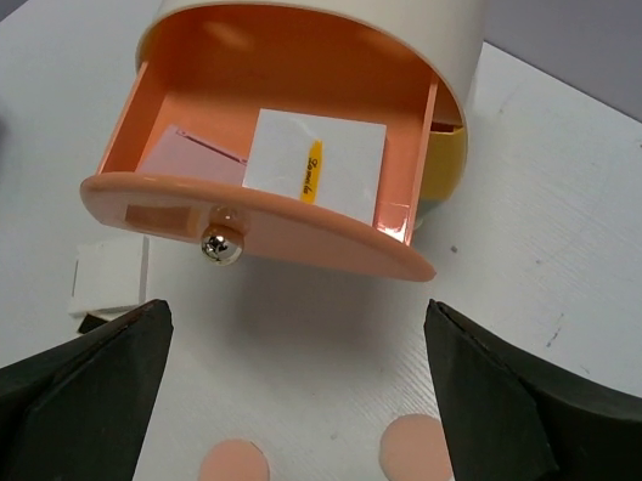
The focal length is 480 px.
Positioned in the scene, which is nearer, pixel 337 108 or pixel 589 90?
pixel 337 108

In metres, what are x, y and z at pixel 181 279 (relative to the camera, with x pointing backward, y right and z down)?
(-0.471, -0.138, 0.039)

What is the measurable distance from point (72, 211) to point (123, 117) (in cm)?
28.3

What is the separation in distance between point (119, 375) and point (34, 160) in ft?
1.852

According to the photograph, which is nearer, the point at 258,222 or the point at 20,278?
the point at 258,222

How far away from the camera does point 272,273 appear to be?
0.459m

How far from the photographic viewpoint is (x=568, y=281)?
41.0 centimetres

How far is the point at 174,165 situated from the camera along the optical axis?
295 millimetres

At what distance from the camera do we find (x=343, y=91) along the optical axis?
1.003 ft

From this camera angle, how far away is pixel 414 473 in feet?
1.186

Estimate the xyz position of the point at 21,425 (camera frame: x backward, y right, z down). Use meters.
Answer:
(-0.073, -0.047, 0.029)

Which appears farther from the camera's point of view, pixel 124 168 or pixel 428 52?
pixel 124 168

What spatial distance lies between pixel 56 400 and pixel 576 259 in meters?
0.432

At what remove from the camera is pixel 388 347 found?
0.411 meters

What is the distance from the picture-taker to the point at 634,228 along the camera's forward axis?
420 mm

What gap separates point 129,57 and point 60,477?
635mm

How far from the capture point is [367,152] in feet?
0.896

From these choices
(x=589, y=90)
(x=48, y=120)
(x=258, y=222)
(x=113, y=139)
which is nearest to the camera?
(x=258, y=222)

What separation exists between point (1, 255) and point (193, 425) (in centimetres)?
30.4

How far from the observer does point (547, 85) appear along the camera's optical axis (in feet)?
1.628

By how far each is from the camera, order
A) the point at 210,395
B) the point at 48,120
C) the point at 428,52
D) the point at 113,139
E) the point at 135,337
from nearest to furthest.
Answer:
the point at 135,337
the point at 428,52
the point at 113,139
the point at 210,395
the point at 48,120

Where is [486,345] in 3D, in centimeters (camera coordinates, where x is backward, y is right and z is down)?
(-10.5, 3.7, 2.3)

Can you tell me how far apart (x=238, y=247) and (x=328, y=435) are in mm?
218
